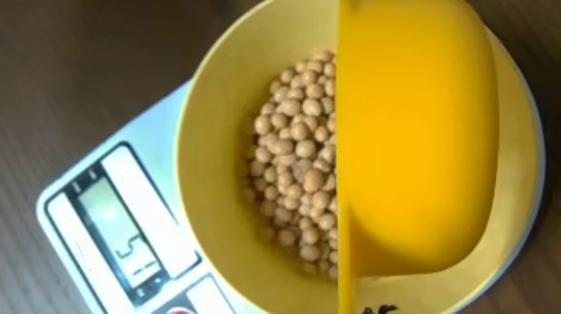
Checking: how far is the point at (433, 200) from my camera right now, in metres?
0.092 m

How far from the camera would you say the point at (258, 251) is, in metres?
0.200 m

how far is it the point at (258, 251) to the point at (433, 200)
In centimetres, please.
11.7 cm

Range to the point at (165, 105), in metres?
0.254 m

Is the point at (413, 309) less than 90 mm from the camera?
nope

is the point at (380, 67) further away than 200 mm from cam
nope

